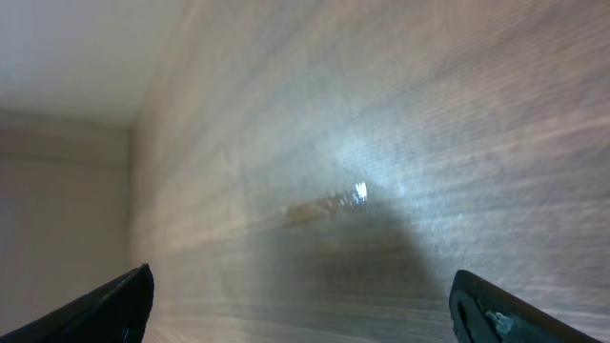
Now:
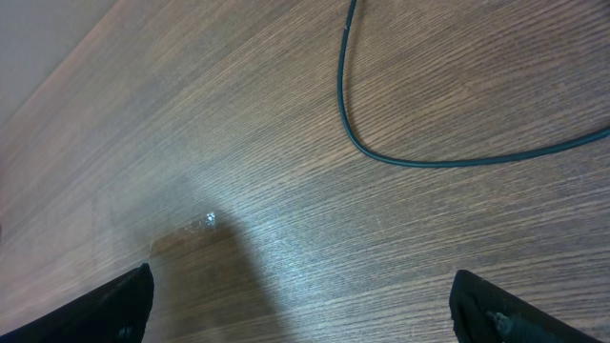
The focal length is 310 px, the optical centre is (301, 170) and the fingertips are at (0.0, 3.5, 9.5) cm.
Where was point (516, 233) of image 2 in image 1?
out of view
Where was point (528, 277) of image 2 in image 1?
out of view
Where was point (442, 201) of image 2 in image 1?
out of view
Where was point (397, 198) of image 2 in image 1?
out of view
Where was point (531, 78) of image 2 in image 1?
out of view
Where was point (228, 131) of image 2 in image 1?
[391, 66]
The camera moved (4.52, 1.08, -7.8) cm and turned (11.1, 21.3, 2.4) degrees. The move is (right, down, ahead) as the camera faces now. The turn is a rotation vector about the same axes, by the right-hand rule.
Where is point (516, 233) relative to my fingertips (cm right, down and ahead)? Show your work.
Match in image 1: out of view, so can't triangulate
Depth ≈ 15.6 cm
Right of the camera = (x - centre x) · depth / focal length = (516 - 301) · 15.6 / 310 = 10.8 cm
Down from the camera = (y - centre y) · depth / focal length = (233 - 170) · 15.6 / 310 = 3.2 cm
From the fingertips = (right, down, depth) - fingertips = (10.8, 3.2, 15.6) - (0.0, 3.5, 9.5) = (10.8, -0.3, 6.1) cm
Between the fingers? no
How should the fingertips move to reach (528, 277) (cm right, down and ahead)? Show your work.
Match in image 1: out of view, so can't triangulate
Depth ≈ 15.0 cm
Right of the camera = (x - centre x) · depth / focal length = (528 - 301) · 15.0 / 310 = 11.0 cm
Down from the camera = (y - centre y) · depth / focal length = (277 - 170) · 15.0 / 310 = 5.2 cm
From the fingertips = (right, down, depth) - fingertips = (11.0, 5.2, 15.0) - (0.0, 3.5, 9.5) = (11.0, 1.7, 5.5) cm
Between the fingers? no
